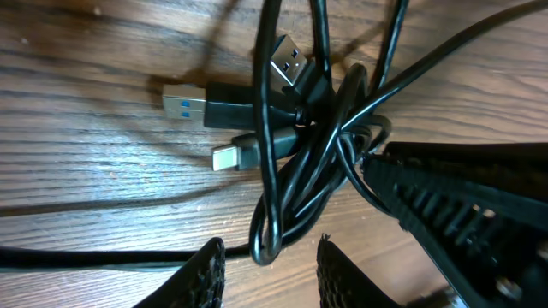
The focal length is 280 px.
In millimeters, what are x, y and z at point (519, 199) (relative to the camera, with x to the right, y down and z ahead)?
(73, 13, 82)

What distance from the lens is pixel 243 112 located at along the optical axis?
9.6 centimetres

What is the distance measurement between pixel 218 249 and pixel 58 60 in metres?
0.07

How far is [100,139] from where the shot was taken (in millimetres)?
93

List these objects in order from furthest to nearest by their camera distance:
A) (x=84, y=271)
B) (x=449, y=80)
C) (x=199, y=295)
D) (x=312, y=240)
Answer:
(x=312, y=240) > (x=449, y=80) > (x=84, y=271) > (x=199, y=295)

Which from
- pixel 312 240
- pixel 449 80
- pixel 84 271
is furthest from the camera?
pixel 312 240

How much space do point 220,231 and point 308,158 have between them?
0.07 metres

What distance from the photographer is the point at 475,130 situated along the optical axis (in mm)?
197

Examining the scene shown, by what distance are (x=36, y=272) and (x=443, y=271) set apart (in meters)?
0.17

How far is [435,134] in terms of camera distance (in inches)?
6.98

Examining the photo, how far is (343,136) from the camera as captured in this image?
116 millimetres

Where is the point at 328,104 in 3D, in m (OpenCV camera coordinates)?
(0.021, -0.019, 0.107)

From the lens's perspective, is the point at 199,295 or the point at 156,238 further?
the point at 156,238

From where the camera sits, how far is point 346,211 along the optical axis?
191 millimetres

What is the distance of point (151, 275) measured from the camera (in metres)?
0.15

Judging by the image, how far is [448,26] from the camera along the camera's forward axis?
12.6cm

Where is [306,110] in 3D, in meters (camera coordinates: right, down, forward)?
(0.012, -0.016, 0.102)

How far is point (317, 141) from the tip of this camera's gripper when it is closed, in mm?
42

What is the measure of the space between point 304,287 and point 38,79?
232 mm

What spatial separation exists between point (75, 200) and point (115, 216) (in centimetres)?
1.6

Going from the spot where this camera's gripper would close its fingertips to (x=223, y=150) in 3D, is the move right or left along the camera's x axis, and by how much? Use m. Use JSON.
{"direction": "left", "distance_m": 0.020}

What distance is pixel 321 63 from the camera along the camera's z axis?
10.8 cm

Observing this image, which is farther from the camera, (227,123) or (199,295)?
(227,123)

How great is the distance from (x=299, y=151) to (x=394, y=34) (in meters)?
0.06

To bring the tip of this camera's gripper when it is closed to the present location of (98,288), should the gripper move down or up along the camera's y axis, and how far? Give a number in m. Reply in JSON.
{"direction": "down", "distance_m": 0.033}

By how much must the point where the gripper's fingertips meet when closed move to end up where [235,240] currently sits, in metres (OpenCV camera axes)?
(-0.021, 0.016, 0.064)

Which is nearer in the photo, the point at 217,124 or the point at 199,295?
the point at 199,295
